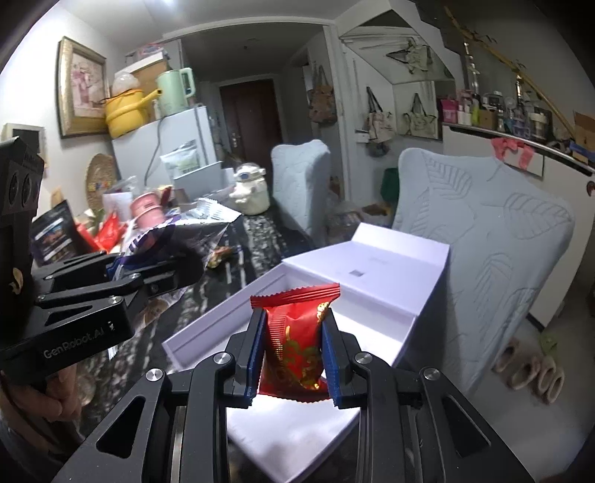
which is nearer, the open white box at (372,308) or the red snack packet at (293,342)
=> The red snack packet
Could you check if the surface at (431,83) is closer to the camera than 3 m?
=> Yes
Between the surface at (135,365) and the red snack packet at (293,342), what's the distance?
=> 0.33 m
